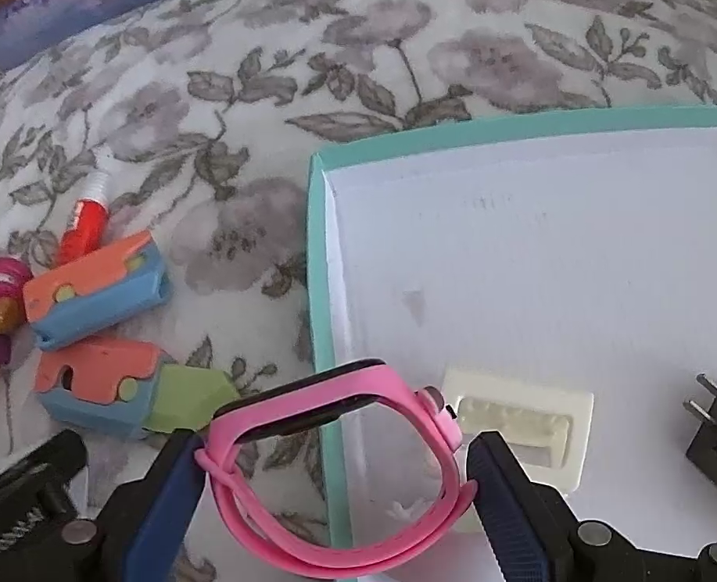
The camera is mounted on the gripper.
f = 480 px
Operator: Camera distance of the teal-edged tray at (322, 305) in metres? A rough figure will do. Return JSON.
Robot: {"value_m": 0.17}
Operator: I'd like to know how much farther pixel (215, 136) is than pixel (643, 574) from where the camera is. Give it in metres. A rough figure will do. Return JSON.
Robot: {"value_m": 0.19}
Operator: Compute the depth of the cream holder at (518, 423) in camera coordinates. Give it in metres. A rough figure will do. Return JSON.
Robot: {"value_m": 0.14}
Operator: How far does pixel (623, 462) lie from the point of view of this shot in metres? A rough figure will do. Return JSON.
Robot: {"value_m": 0.15}
Operator: What depth would a depth sensor at the camera report for pixel (649, 536) in metres? A rough figure will do. Return JSON.
Robot: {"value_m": 0.14}
Operator: In this picture, how far from the camera is pixel (245, 208) in metres? A rough figure will do. Return JSON.
Robot: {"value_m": 0.23}
